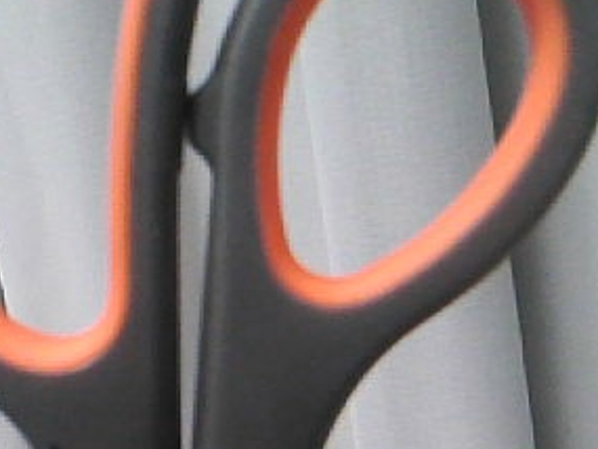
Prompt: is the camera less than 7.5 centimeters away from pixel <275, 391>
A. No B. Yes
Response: A.

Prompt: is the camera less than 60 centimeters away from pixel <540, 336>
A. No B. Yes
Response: B.

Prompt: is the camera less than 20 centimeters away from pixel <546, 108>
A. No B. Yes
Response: B.

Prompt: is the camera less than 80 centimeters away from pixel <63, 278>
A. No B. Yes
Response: B.

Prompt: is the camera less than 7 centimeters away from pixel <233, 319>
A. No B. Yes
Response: A.

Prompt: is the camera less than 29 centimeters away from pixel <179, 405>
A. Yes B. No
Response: A.

